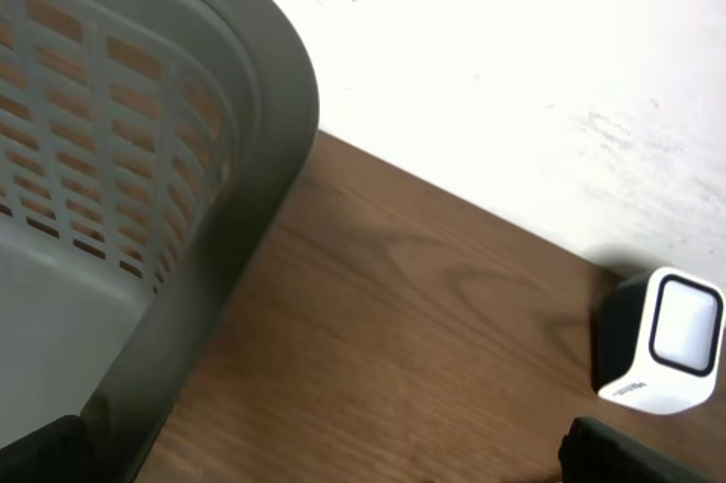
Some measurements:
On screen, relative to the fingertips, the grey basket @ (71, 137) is higher.
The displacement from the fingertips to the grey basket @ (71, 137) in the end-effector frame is 12.9 cm left, 2.4 cm up and 18.8 cm forward.
